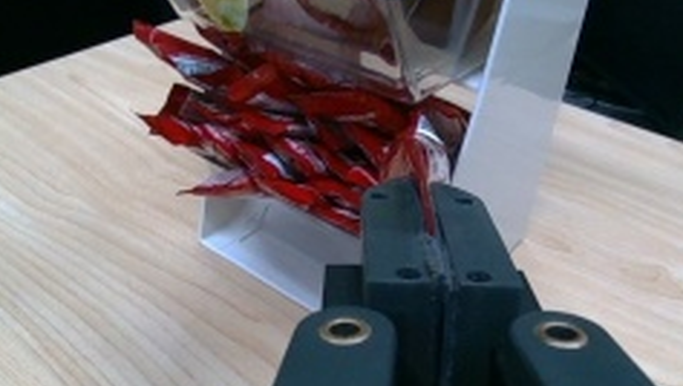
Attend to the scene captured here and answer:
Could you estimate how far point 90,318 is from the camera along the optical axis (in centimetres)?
29.9

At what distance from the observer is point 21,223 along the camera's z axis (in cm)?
35.7

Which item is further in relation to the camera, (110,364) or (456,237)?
(110,364)

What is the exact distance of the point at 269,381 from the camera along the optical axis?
0.272 metres

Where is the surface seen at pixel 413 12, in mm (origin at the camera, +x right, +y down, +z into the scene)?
(22, -54, 188)

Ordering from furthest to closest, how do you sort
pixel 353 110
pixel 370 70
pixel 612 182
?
pixel 612 182 → pixel 353 110 → pixel 370 70

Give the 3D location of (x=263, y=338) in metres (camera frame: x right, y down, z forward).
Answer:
(-0.036, 0.068, 0.292)

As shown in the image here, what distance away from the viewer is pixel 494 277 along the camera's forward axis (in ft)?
0.264

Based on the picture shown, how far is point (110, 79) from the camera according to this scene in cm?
50.8

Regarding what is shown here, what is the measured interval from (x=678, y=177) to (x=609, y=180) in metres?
0.053

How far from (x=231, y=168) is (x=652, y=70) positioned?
1565 millimetres

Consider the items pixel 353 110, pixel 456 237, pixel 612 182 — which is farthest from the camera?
pixel 612 182

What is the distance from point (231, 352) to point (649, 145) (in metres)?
0.342

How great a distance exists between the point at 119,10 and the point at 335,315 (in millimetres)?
1140

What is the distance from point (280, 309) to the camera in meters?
0.307

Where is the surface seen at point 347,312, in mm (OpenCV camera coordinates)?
(1, 15, 77)

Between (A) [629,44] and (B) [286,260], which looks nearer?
(B) [286,260]

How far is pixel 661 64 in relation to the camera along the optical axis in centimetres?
152.6

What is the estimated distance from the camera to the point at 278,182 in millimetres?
232

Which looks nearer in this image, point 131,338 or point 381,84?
point 381,84

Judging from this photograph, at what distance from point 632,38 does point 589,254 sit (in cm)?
144.7

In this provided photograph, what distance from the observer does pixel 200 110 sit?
27.6 centimetres
